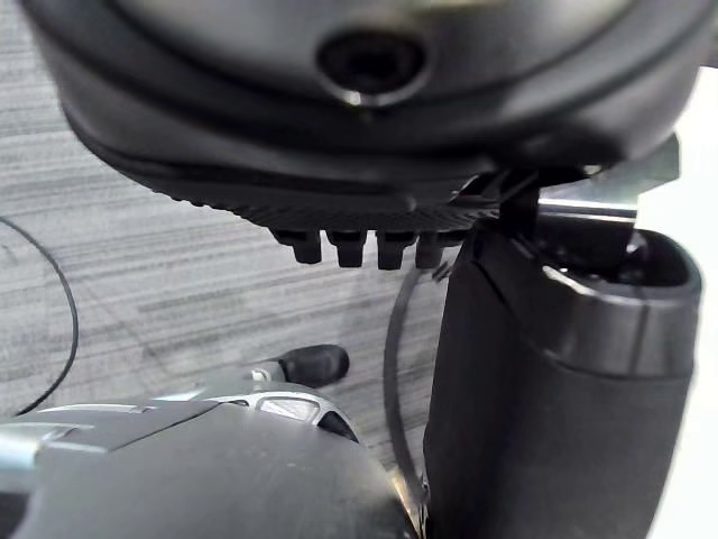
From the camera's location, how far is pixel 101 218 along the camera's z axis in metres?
0.55

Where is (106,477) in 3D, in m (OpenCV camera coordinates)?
(-0.051, 0.036, 0.063)

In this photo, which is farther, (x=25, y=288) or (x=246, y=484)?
(x=25, y=288)

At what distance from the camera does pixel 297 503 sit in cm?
7.4

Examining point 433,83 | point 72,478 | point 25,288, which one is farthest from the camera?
point 25,288

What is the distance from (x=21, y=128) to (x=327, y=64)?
2.642 ft

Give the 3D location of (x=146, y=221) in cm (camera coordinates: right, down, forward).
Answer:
(-38.1, -11.3, 56.0)

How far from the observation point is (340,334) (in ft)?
1.95

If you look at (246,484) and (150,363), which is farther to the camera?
(150,363)

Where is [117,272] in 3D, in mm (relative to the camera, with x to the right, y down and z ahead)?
(-415, -27, 540)

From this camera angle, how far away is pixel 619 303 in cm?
4.1

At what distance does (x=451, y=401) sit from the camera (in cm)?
6.4

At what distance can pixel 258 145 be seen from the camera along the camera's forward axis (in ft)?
0.16

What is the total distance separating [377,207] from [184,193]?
0.04 metres

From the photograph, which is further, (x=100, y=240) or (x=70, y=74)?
(x=100, y=240)

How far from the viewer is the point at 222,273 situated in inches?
22.47

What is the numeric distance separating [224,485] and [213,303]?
1.787ft

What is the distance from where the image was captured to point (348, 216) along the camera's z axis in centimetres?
7.7

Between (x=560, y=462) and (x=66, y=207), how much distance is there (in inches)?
29.03

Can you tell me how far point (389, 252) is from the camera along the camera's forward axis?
0.12 meters

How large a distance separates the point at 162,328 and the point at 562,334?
2.035ft

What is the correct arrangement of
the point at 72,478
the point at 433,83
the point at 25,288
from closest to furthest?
the point at 433,83 → the point at 72,478 → the point at 25,288

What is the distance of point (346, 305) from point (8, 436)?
0.54 m
